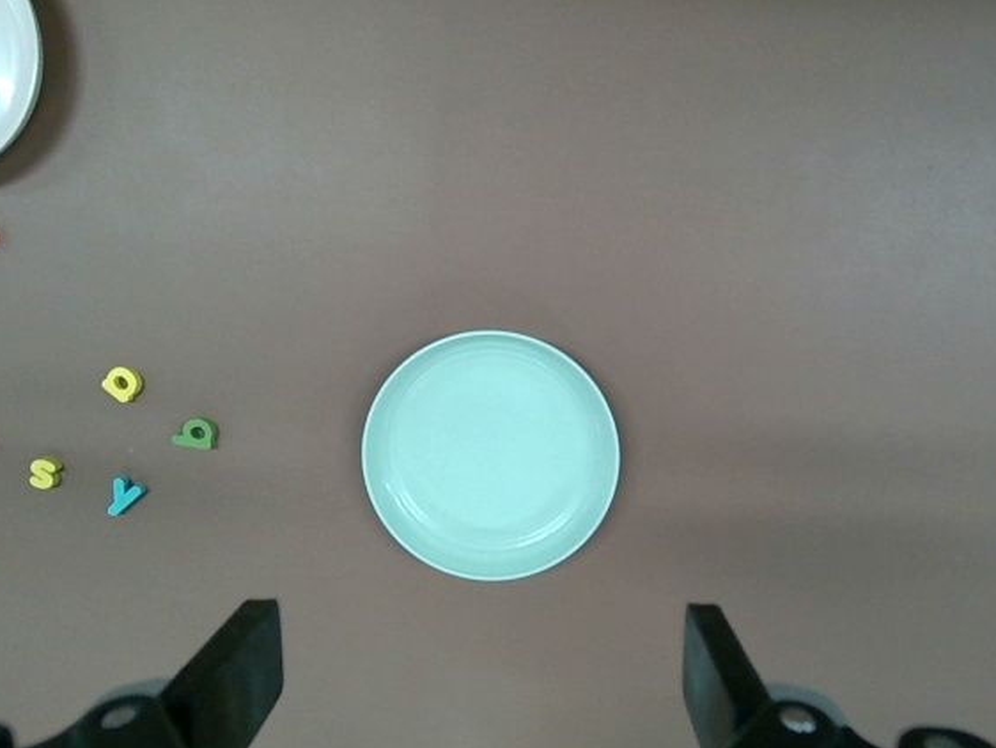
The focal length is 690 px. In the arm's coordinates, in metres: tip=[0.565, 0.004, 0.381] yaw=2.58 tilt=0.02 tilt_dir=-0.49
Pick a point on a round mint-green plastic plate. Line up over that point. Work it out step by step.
Round mint-green plastic plate: at (491, 445)
Spot straight below the gripper: (526, 389)
Error right in the picture ≈ -0.029 m
Error up in the picture ≈ -0.046 m
Picture right, in the arm's axes = (cos(yaw), sin(yaw)) = (cos(2.58), sin(2.58)) = (-0.846, 0.533)
Picture up, in the arm's axes = (-sin(yaw), cos(yaw)) = (-0.533, -0.846)
Move = error right · picture right + error up · picture up = -0.029 · (-0.846, 0.533) + (-0.046) · (-0.533, -0.846) = (0.049, 0.023) m
Target = tip + move = (0.565, 0.004) + (0.049, 0.023) = (0.614, 0.027) m
Length of the move = √(0.049² + 0.023²) = 0.054 m
Lined up already (within 0.02 m)? 0.054 ≥ 0.02, so no
